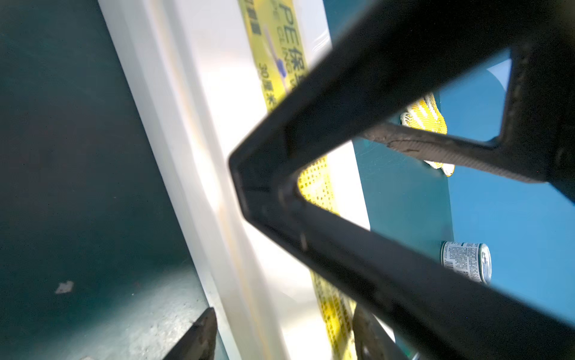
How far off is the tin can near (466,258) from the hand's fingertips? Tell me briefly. Straight-line range from the fingertips to the tin can near (466,258): 17.7 in.
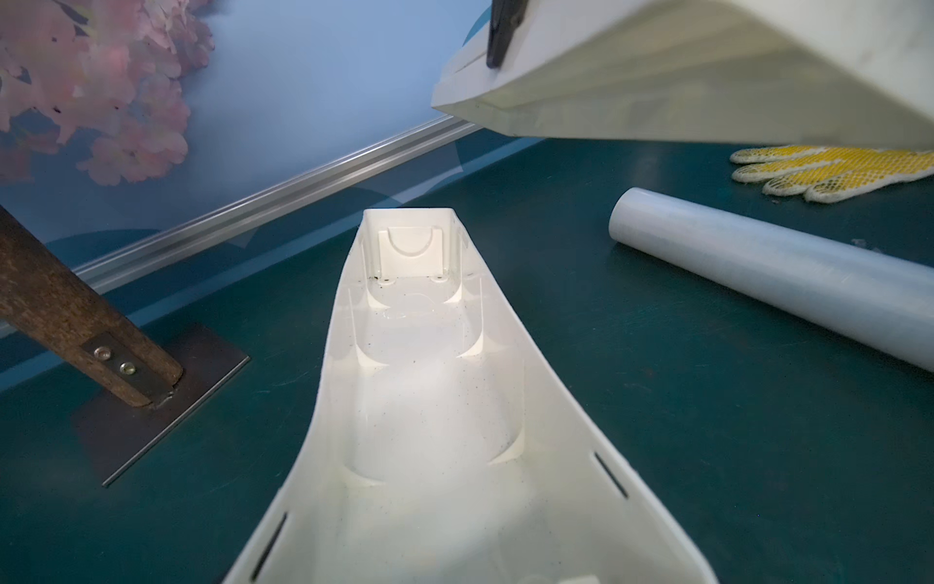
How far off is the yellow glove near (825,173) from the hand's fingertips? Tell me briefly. Straight-line range from the fingertips to the yellow glove near (825,173): 16.5 in.
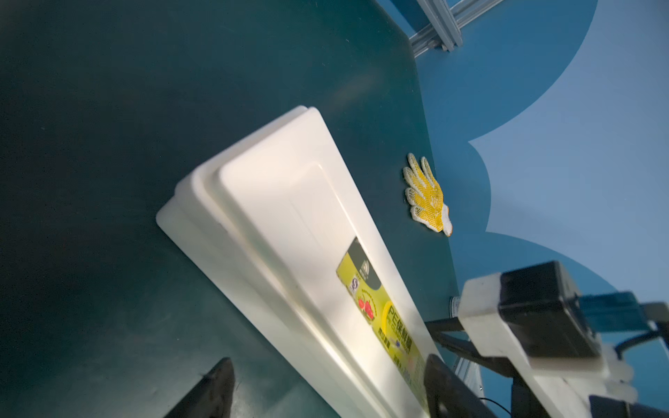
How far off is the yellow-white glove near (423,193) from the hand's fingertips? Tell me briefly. Straight-line range from the fingertips to the yellow-white glove near (423,193): 17.1 in.
